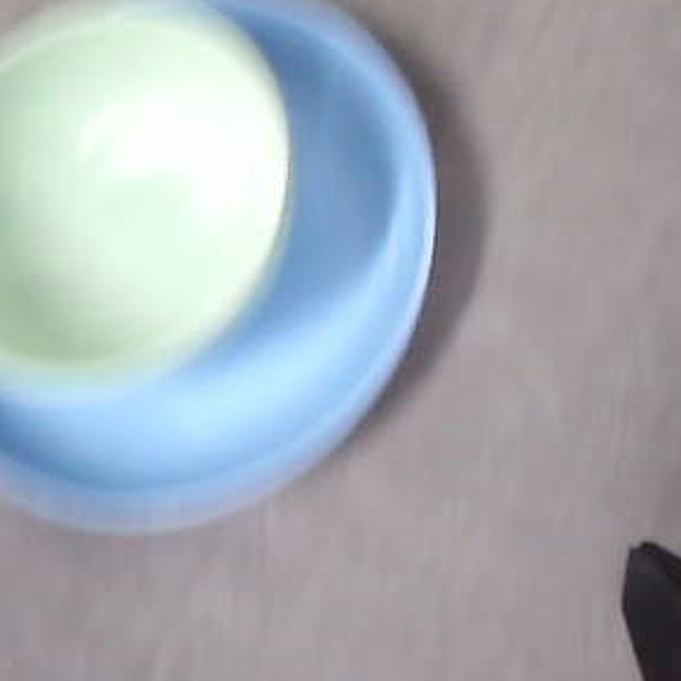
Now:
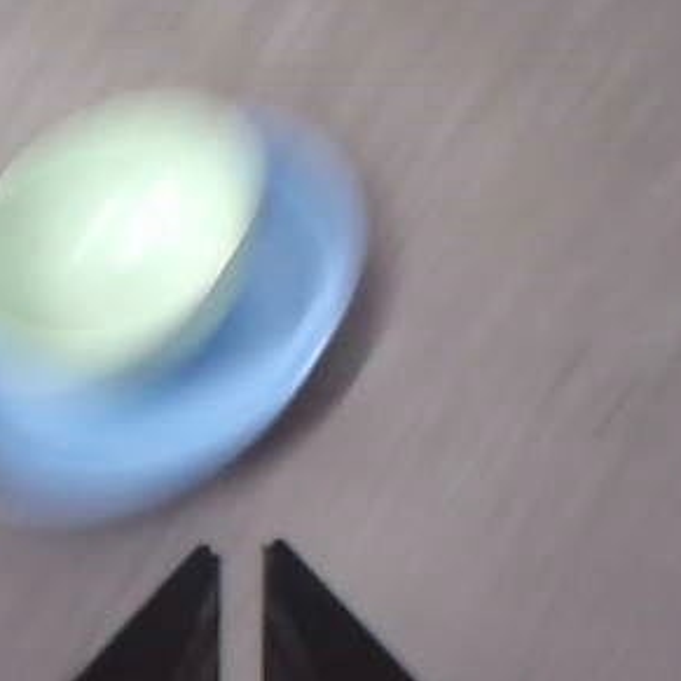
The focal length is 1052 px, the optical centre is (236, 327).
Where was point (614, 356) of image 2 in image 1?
out of view
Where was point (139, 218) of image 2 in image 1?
[146, 111]
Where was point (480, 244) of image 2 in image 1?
[622, 135]
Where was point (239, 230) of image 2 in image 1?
[284, 171]
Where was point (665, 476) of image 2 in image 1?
out of view
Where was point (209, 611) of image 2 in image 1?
on the gripper
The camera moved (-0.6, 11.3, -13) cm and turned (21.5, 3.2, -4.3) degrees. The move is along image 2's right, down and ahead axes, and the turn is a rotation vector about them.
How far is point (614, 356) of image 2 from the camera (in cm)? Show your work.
Match in image 1: out of view, so can't triangulate
Depth ≈ 42.0 cm
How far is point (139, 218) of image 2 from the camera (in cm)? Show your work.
Match in image 1: (146, 111)
Lens distortion: small
Without the rotation = (146, 111) rotated by (-21.5, -3.2, 4.3) degrees = (88, 502)
Shift in y = 502 - 218 = 284 px
Pixels from centre = 502 - 327 = 175 px
Depth = (focal length · move down - pixels from centre · move ahead) / shift = (1052 · 11.3 - 175 · (-13)) / 284 = (11887.6 - (-2275)) / 284 = 14162.6 / 284 = 49.9 cm
